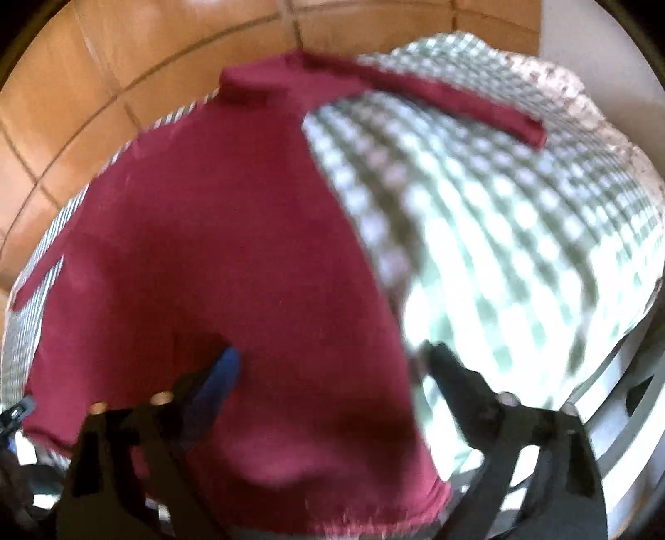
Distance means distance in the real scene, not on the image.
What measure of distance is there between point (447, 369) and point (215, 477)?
0.383 feet

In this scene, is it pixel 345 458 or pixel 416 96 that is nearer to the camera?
pixel 345 458

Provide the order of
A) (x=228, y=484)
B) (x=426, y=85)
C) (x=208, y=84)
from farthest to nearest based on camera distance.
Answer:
(x=208, y=84)
(x=426, y=85)
(x=228, y=484)

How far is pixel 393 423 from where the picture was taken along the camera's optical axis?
94 millimetres

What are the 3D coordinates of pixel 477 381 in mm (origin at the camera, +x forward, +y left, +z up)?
(72, -51, -36)

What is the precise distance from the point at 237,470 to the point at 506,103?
0.477 metres

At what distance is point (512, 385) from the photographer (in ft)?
0.303

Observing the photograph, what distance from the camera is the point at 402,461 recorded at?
0.284 feet

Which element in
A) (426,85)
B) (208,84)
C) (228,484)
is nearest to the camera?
(228,484)

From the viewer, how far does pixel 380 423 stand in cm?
9.5

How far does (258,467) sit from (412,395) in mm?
77

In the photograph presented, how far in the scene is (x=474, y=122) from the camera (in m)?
0.202

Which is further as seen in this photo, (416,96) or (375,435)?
(416,96)

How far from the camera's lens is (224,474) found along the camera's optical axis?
8.6 centimetres

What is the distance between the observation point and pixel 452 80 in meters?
0.281

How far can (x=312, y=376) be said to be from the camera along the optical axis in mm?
107

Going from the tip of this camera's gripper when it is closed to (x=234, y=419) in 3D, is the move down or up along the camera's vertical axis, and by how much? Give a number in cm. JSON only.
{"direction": "down", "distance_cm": 2.9}

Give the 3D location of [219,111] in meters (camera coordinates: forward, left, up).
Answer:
(0.256, 0.143, 0.214)

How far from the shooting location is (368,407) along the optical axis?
0.098 m

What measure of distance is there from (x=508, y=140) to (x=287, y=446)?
30.0cm

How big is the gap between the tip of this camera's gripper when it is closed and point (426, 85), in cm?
28.4

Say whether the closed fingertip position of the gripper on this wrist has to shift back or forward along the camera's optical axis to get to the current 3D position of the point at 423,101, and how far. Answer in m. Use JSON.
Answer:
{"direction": "forward", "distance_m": 0.091}

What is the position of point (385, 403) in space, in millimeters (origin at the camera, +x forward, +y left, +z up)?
(98, -24, -54)

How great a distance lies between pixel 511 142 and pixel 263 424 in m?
0.300

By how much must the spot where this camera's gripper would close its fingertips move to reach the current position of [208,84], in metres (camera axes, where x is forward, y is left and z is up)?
(0.234, 0.248, 0.425)

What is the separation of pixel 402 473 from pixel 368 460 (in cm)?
1.7
